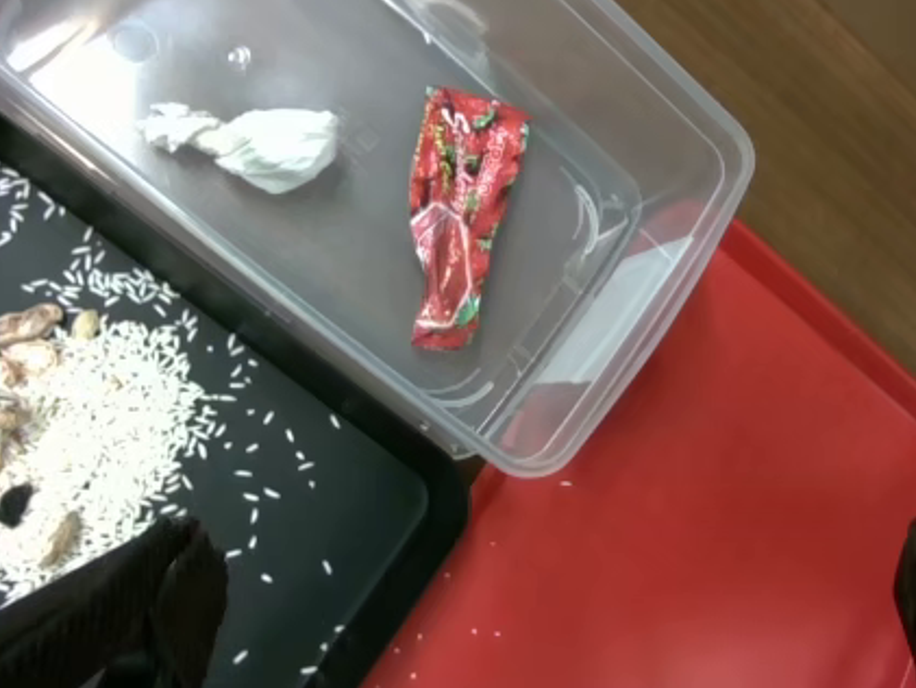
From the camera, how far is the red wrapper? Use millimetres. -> Roughly 363 millimeters from the viewpoint.
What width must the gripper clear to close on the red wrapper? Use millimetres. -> About 42 millimeters across.
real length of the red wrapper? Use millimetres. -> I'd put the red wrapper at 134 millimeters.
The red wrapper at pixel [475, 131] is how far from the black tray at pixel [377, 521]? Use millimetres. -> I get 196 millimeters.
